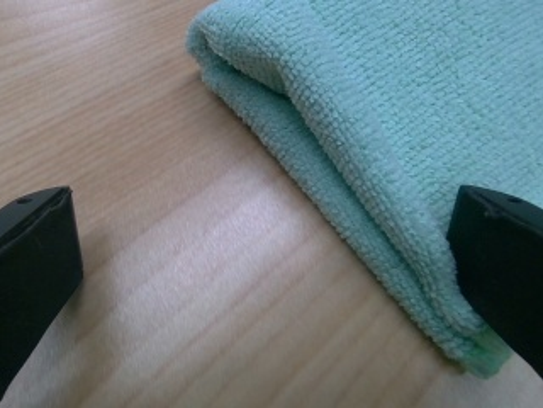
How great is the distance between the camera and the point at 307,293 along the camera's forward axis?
0.10 m

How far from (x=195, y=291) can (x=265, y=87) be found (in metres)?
0.06

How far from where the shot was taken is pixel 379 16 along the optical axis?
0.337 feet

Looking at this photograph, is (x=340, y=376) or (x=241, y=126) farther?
(x=241, y=126)

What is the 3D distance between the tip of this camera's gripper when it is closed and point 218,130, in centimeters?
3.0

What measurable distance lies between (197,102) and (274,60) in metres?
0.04

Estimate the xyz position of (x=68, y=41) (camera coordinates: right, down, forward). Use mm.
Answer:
(-71, -57, 123)

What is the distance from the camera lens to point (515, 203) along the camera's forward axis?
7.8 cm

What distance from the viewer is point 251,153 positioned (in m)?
0.11

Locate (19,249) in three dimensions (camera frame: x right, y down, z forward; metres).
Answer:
(-0.044, 0.008, 0.061)

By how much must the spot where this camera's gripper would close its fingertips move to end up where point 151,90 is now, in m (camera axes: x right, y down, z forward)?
(-0.039, -0.039, 0.006)

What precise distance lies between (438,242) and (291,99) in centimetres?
4.8

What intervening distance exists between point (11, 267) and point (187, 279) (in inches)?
1.70

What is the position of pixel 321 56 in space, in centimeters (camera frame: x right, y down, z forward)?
(1.2, -3.5, 9.0)

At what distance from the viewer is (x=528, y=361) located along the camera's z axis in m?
0.07

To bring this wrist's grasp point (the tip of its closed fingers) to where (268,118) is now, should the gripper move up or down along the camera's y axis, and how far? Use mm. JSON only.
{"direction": "up", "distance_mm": 25}

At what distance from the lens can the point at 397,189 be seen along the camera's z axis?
0.09 meters

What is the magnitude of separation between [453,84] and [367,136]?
0.119 feet

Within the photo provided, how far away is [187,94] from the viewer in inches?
4.70

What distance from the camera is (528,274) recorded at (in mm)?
69

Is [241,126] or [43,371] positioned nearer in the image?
[43,371]

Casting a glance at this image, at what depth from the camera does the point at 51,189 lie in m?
0.08

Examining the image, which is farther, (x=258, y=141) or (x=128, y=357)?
(x=258, y=141)

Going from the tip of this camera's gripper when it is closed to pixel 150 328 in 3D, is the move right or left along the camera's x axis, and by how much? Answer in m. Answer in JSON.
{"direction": "left", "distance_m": 0.030}

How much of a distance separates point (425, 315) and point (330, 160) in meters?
0.04
